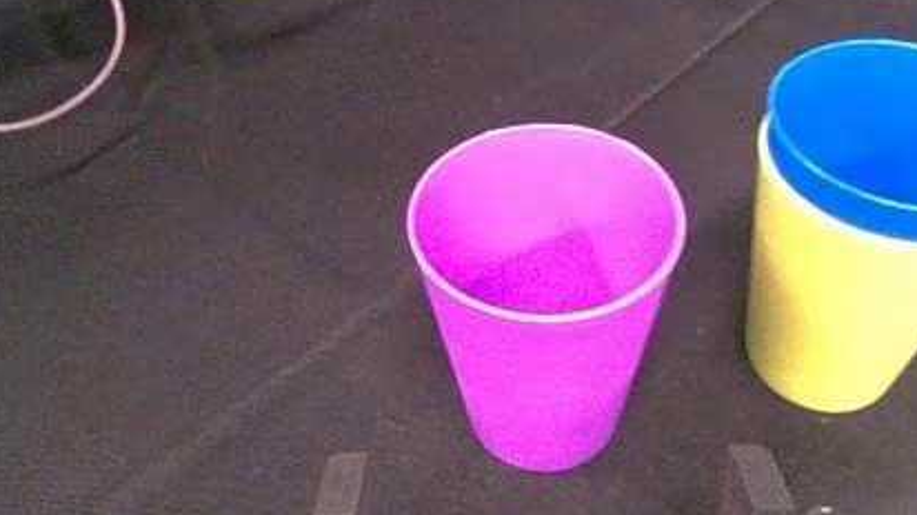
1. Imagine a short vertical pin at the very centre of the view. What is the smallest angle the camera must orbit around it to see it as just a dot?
42 deg.
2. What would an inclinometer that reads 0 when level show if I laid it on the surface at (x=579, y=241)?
87 deg.
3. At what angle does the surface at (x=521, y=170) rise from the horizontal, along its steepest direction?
84 deg.
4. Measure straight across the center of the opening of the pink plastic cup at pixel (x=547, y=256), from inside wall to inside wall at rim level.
0.060 meters.
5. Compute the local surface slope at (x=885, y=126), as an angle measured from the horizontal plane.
80 deg.
